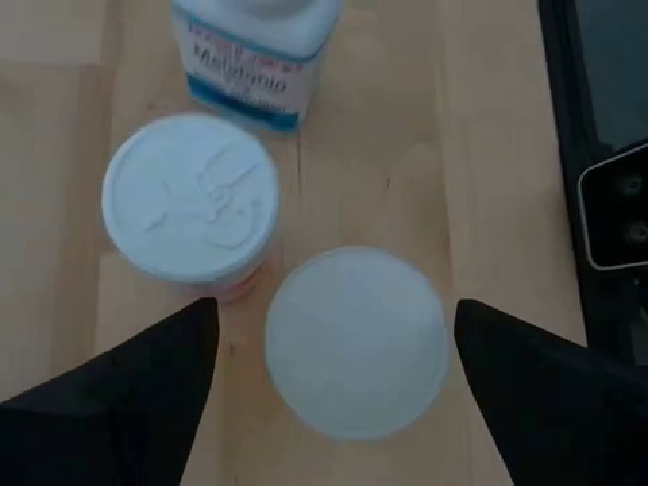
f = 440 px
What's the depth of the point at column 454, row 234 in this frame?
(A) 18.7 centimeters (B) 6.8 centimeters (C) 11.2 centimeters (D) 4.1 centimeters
(A)
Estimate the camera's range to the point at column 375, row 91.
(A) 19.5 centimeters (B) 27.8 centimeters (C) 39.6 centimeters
(A)
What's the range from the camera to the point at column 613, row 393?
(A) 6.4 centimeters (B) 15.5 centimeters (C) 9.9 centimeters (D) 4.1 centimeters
(A)
